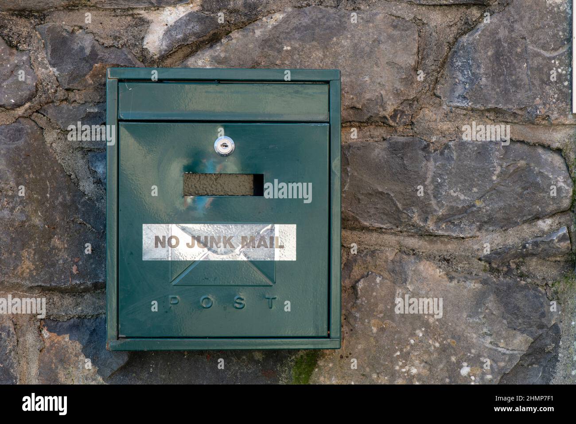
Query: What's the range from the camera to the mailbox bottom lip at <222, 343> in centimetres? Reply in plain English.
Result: Estimated at 80.8 centimetres.
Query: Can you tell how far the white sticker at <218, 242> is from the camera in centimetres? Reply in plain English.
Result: That's 80.1 centimetres.
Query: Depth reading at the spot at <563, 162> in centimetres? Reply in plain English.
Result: 90.4 centimetres from the camera.
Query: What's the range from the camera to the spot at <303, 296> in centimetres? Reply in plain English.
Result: I'd say 80.7 centimetres.
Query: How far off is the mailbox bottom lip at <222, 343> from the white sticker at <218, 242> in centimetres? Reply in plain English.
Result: Just about 11.2 centimetres.
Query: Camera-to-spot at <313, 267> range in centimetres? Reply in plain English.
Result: It's about 80.8 centimetres away.
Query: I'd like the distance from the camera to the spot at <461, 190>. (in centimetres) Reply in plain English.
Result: Maybe 90.3 centimetres.
